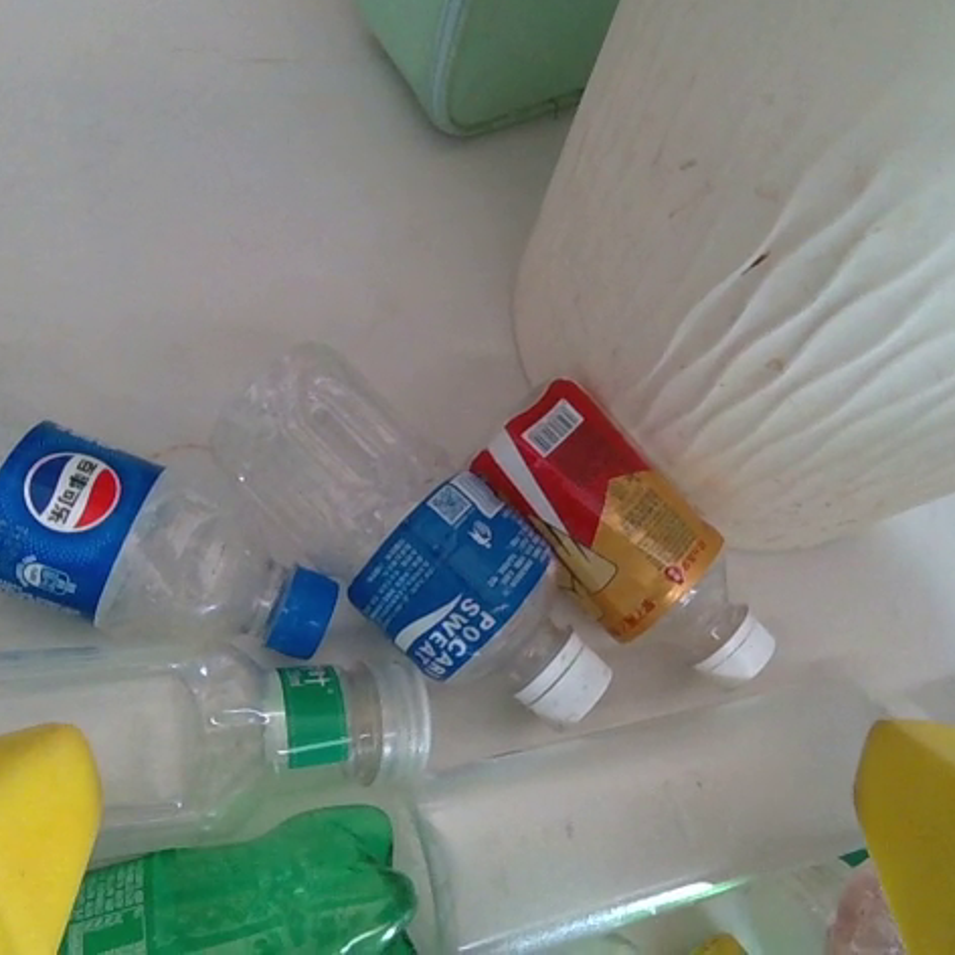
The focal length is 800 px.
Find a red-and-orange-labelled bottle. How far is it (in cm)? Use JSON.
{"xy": [644, 561], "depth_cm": 28.5}
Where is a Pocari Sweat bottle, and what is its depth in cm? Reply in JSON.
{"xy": [436, 559], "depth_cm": 25.7}
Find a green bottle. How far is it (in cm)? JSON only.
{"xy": [310, 885], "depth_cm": 21.9}
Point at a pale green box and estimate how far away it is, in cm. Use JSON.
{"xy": [494, 55], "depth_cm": 36.8}
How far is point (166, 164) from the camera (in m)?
0.37
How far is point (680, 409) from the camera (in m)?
0.28
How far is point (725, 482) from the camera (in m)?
0.31
